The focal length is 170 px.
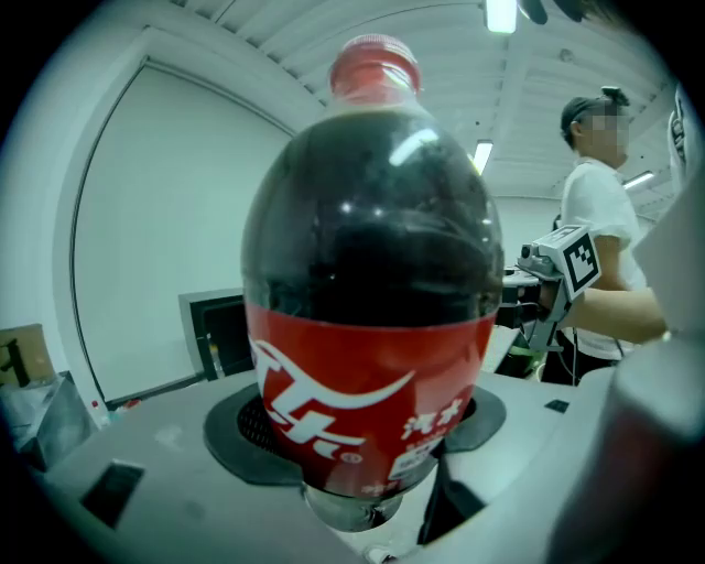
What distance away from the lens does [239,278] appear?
0.999 metres

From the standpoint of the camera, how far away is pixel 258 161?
1010mm

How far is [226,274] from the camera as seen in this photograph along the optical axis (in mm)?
914

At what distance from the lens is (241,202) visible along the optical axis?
3.142 feet

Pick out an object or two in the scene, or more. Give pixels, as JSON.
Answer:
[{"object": "cola bottle", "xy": [368, 286]}]

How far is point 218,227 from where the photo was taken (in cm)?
84.1

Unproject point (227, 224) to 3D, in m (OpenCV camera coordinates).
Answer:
(-0.813, -0.368, 0.891)

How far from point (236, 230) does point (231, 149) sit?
59.2 cm

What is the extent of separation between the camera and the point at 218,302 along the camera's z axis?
42.3cm

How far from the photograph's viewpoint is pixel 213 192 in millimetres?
773

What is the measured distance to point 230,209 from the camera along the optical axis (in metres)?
0.896

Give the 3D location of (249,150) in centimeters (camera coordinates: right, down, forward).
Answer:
(-77.5, -97.5, 92.5)
